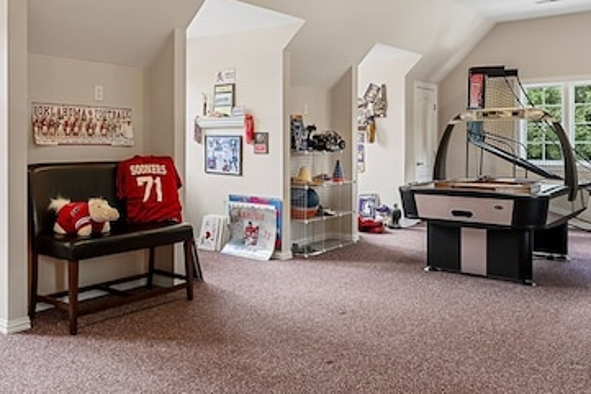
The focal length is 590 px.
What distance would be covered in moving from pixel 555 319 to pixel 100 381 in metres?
3.02

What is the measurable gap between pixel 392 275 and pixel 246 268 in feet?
4.34

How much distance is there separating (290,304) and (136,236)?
4.10ft

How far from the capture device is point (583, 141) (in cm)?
853

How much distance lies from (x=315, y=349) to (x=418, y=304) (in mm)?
1281

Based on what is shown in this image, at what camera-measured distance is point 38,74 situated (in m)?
4.02

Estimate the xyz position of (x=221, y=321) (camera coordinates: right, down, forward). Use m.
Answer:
(-0.50, 0.83, 3.95)

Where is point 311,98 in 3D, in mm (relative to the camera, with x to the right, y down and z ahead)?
(176, -1163, 6987)

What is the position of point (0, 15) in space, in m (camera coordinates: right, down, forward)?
(-1.85, -1.14, 3.46)

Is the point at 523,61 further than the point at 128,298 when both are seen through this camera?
Yes

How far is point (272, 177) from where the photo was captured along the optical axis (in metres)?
6.18

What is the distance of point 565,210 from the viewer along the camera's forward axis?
6.32 m

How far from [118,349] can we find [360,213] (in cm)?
535

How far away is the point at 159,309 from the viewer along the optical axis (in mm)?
4162

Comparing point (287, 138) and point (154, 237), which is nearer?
point (154, 237)

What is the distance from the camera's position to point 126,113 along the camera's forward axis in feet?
15.2

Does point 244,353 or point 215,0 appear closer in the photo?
point 244,353

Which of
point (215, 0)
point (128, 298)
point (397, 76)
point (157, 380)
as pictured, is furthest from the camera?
point (397, 76)

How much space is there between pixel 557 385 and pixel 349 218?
419 cm

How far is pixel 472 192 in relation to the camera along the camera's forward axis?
515cm

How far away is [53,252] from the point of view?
12.1ft

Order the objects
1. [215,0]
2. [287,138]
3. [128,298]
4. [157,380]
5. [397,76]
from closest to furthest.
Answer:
[157,380]
[128,298]
[215,0]
[287,138]
[397,76]

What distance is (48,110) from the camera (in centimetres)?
407
